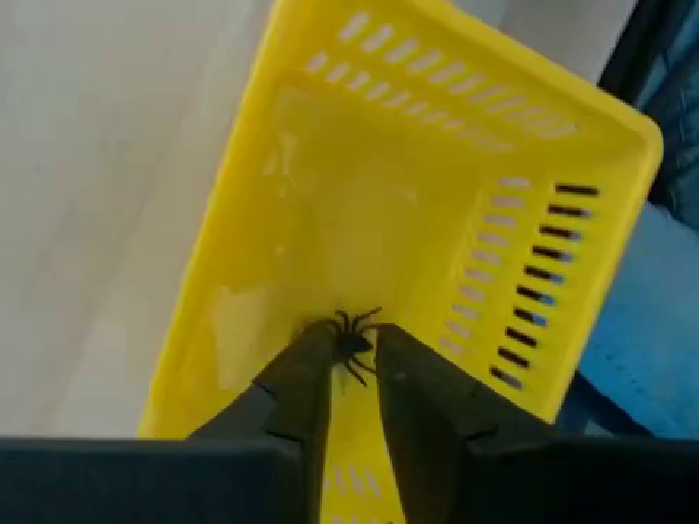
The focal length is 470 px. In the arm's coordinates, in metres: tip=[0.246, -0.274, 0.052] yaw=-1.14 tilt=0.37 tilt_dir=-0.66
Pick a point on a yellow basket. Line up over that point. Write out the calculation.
Yellow basket: pixel (430, 189)
Going straight down, the gripper lands at: (289, 291)
Gap right in the picture ≈ 0.052 m
Gap up in the picture ≈ 0.034 m
Picture right, in the arm's axes = (cos(yaw), sin(yaw)) = (cos(-1.14), sin(-1.14)) = (0.418, -0.909)
Picture up, in the arm's axes = (-sin(yaw), cos(yaw)) = (0.909, 0.418)
Move = gap right × picture right + gap up × picture up = 0.052 × (0.418, -0.909) + 0.034 × (0.909, 0.418) = (0.053, -0.033) m
Target = tip + move = (0.246, -0.274) + (0.053, -0.033) = (0.299, -0.307) m
Distance to move = √(0.053² + (-0.033)²) = 0.062 m
Already lined up (within 0.02 m)? 0.062 ≥ 0.02, so no
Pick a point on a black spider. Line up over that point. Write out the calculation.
Black spider: pixel (353, 339)
Going straight down, the gripper lands at: (289, 291)
Gap right in the picture ≈ 0.024 m
Gap up in the picture ≈ -0.020 m
Picture right, in the arm's axes = (cos(yaw), sin(yaw)) = (cos(-1.14), sin(-1.14)) = (0.418, -0.909)
Picture up, in the arm's axes = (-sin(yaw), cos(yaw)) = (0.909, 0.418)
Move = gap right × picture right + gap up × picture up = 0.024 × (0.418, -0.909) + (-0.020) × (0.909, 0.418) = (-0.008, -0.030) m
Target = tip + move = (0.246, -0.274) + (-0.008, -0.030) = (0.238, -0.304) m
Distance to move = √((-0.008)² + (-0.030)²) = 0.031 m
Already lined up (within 0.02 m)? 0.031 ≥ 0.02, so no
